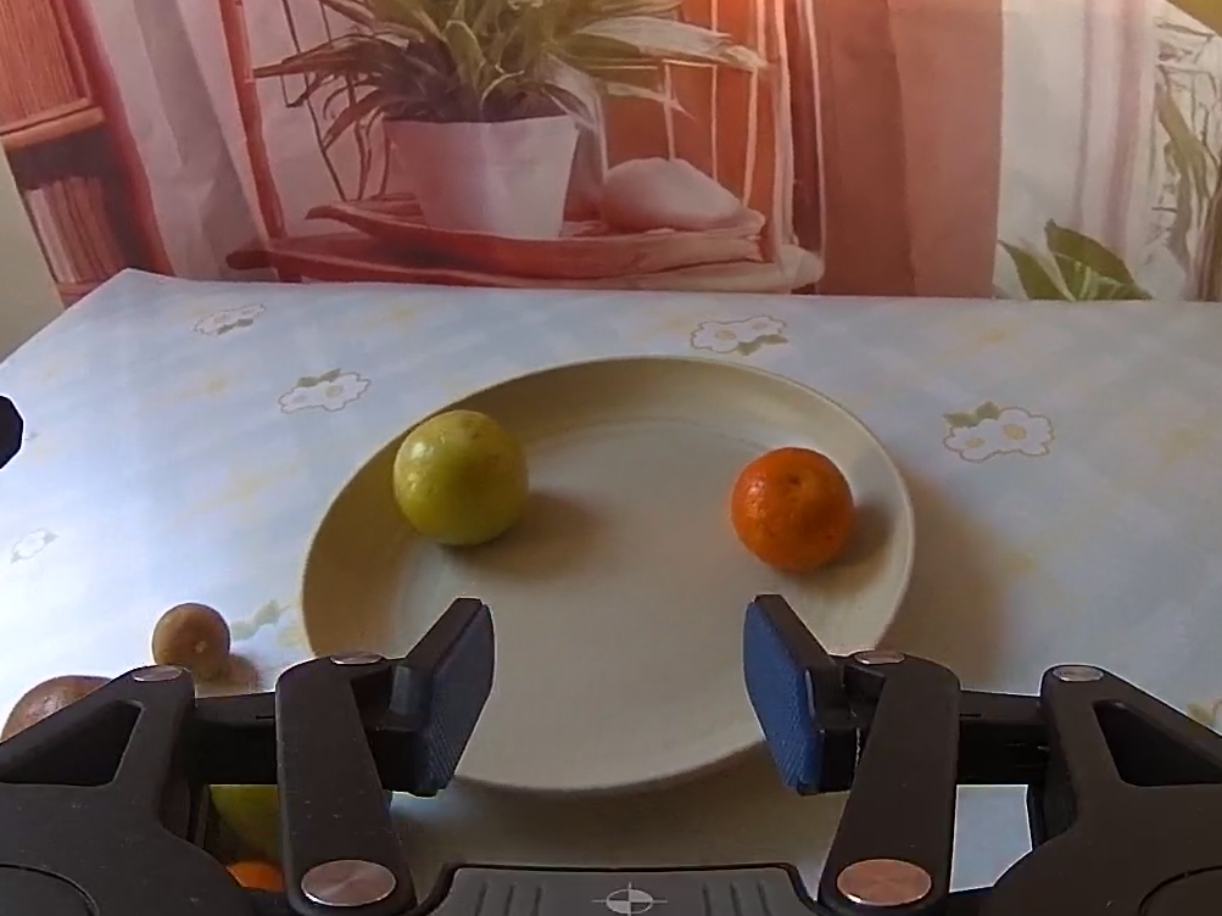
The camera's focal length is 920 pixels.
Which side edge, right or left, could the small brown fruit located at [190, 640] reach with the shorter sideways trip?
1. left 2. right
1
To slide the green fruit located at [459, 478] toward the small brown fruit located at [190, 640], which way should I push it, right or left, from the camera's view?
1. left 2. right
1
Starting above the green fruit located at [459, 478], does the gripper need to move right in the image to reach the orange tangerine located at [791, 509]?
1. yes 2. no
1
